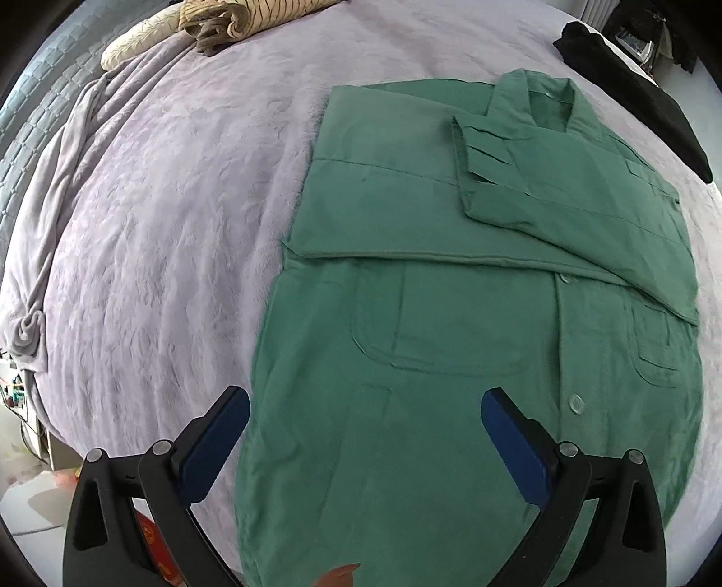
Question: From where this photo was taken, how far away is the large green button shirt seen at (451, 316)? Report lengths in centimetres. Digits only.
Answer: 20

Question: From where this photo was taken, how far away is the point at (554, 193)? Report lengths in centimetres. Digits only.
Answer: 20

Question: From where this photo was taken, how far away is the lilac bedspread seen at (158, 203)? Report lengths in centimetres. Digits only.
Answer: 28

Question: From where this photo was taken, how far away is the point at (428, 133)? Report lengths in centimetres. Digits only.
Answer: 23

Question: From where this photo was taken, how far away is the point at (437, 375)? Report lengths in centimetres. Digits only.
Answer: 19

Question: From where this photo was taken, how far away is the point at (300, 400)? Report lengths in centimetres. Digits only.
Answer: 19

